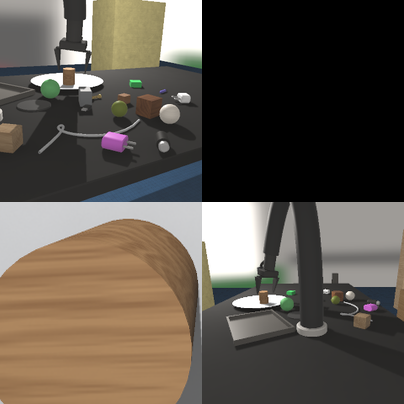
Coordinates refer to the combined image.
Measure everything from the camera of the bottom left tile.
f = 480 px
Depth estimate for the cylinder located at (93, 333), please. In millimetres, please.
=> 95mm
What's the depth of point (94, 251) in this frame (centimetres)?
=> 9cm
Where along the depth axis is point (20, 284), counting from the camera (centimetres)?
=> 10cm
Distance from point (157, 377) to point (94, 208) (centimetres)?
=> 7cm
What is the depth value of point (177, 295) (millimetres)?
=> 91mm
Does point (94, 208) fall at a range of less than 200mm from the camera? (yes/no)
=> Yes
